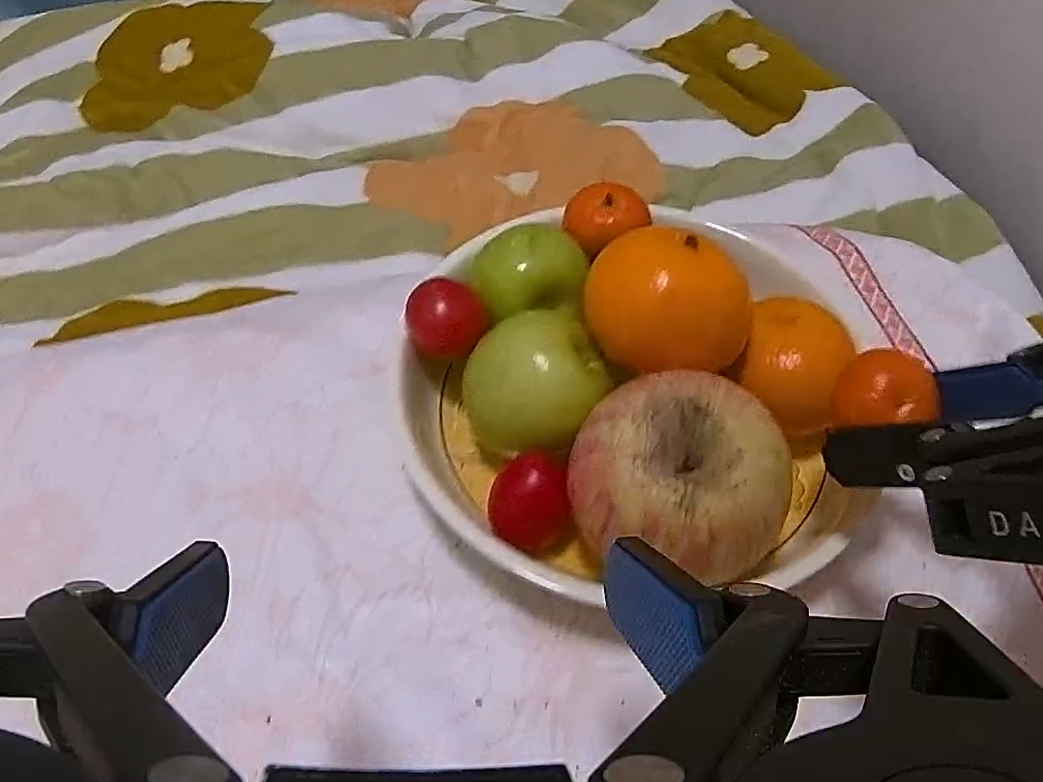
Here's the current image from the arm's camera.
### How wide should I open the fingers to get around the red fruit seen at x=450, y=320 (cm)?
I'd estimate 3.1 cm.

### What's the 3D distance the red fruit seen at x=450, y=320 to the large orange seen at x=668, y=301 (cm)?
My estimate is 8.1 cm.

### Identify the one closer to the camera: the red fruit seen at x=450, y=320 or the large orange seen at x=668, y=301.
Should be the large orange.

